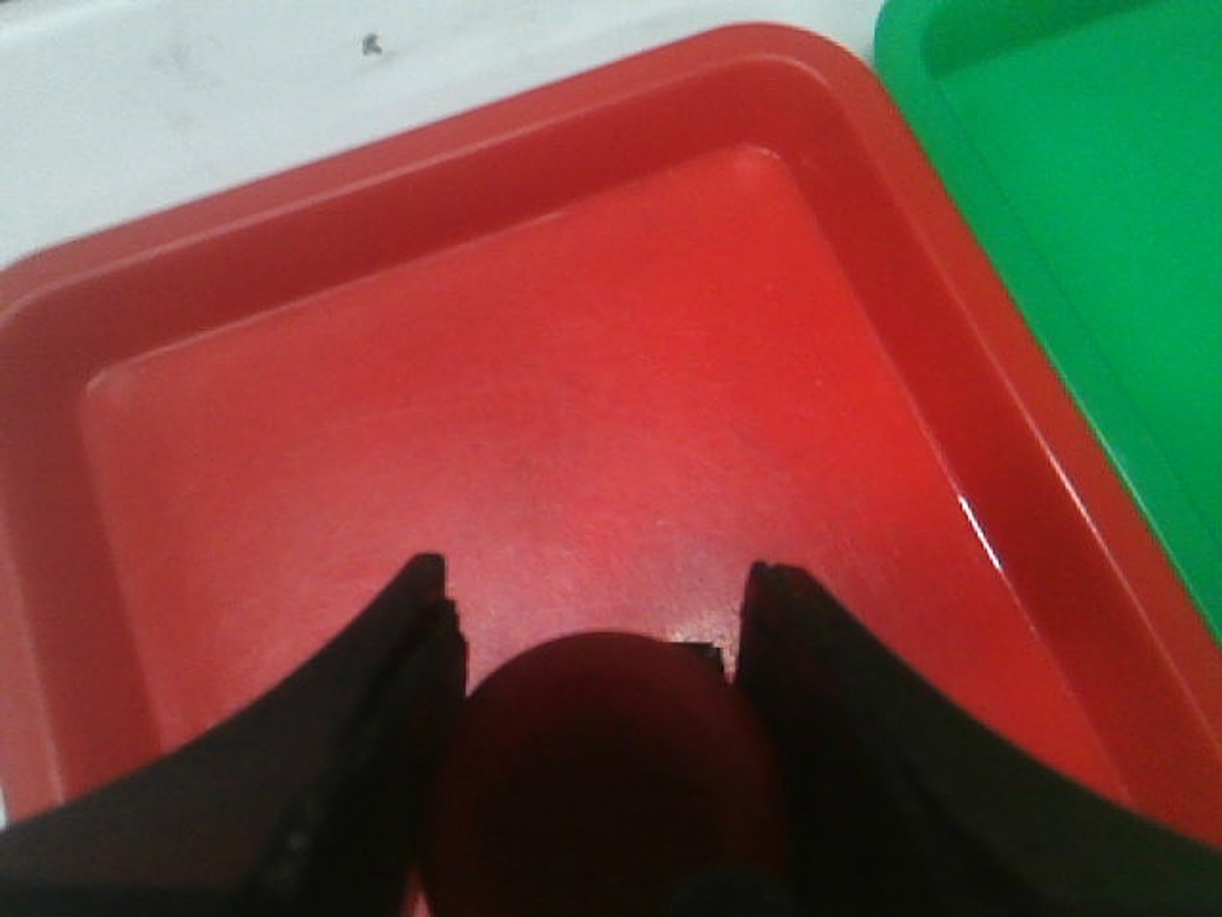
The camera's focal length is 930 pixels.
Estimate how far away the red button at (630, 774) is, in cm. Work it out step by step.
Actual size ≈ 3.6 cm
Edge pixels: (440, 774), (774, 774)
Size in pixels = 774 − 440 = 334 px
Depth = focal length × actual size ÷ size in pixels = 930 × 3.6 ÷ 334 = 10.0 cm
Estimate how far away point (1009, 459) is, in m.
0.241
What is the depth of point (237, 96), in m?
0.296
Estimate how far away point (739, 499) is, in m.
0.256
